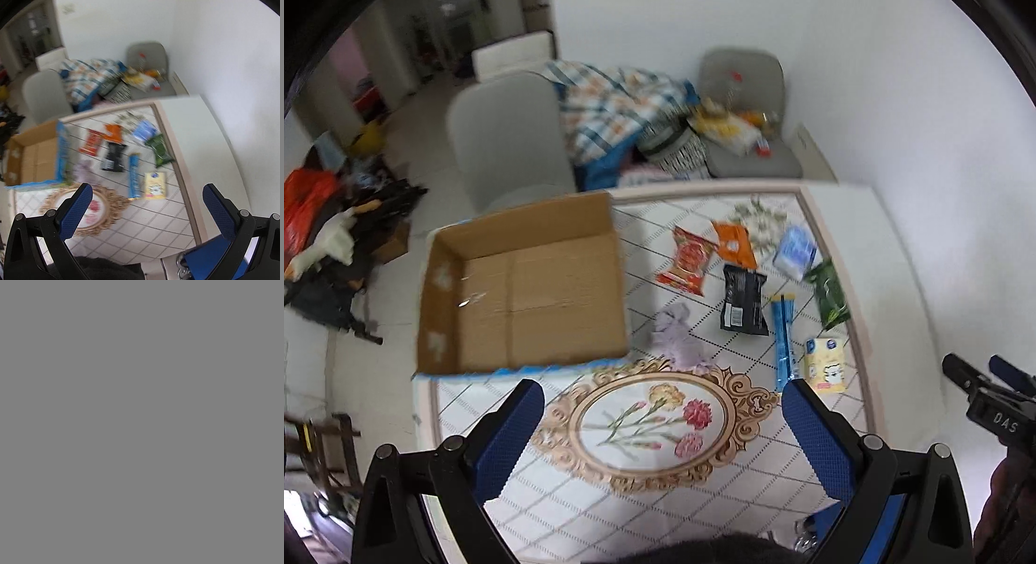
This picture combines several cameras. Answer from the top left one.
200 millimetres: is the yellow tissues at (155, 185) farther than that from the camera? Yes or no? yes
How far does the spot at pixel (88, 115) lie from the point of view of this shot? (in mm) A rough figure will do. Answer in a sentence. The picture puts the spot at pixel (88, 115) at a depth of 596 millimetres.
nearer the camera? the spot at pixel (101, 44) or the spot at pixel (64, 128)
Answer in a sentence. Comparing how far the spot at pixel (101, 44) and the spot at pixel (64, 128) are from the camera, the nearer is the spot at pixel (64, 128).
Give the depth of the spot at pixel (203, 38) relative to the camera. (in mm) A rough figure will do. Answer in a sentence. The distance from the camera to the spot at pixel (203, 38) is 529 millimetres.
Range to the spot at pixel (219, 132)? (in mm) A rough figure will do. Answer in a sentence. The estimated depth of the spot at pixel (219, 132) from the camera is 558 millimetres.
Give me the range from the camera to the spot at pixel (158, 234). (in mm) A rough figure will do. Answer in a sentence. The camera's distance to the spot at pixel (158, 234) comes out to 360 millimetres.
